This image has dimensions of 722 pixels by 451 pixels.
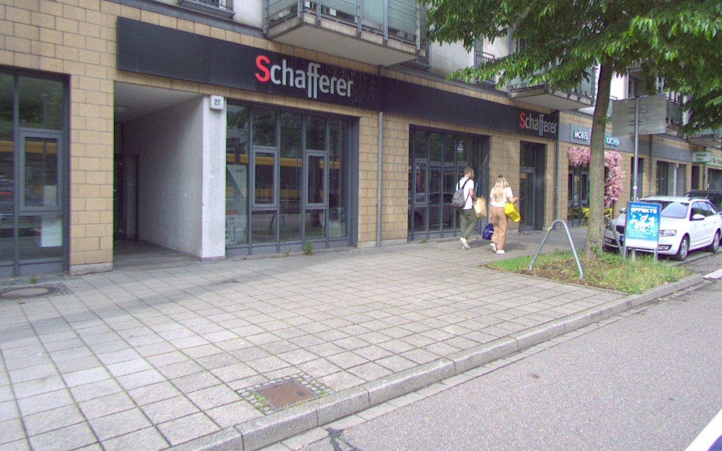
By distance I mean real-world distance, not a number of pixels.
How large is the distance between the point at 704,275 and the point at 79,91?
11.2 metres

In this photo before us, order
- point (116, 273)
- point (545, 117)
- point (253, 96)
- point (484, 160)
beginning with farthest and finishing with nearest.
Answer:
point (545, 117) > point (484, 160) > point (253, 96) > point (116, 273)

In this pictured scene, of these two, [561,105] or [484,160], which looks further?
[561,105]

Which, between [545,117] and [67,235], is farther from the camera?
[545,117]

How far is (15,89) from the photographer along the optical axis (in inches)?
330

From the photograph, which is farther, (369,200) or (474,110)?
(474,110)

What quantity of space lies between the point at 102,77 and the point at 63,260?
284cm

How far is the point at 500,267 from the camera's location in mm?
9056

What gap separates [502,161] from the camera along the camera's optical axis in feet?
48.7

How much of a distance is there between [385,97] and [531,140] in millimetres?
7620

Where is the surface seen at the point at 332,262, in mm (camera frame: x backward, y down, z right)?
(-8984, 664, -525)

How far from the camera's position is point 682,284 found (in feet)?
26.7

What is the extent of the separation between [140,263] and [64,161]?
2030 mm

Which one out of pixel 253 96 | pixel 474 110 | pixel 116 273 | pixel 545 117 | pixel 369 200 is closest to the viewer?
pixel 116 273

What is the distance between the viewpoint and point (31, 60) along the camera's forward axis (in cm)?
671

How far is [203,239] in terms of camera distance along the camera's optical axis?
28.8 ft

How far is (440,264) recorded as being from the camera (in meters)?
9.01

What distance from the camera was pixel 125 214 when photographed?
12473 millimetres

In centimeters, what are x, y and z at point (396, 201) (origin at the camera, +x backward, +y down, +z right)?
(-1189, -58, 89)

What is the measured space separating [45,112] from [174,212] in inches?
127

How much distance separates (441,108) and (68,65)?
28.2 ft

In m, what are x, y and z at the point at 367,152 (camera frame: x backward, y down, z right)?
(-11.12, -1.65, 0.16)

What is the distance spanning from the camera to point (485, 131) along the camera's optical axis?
46.4ft
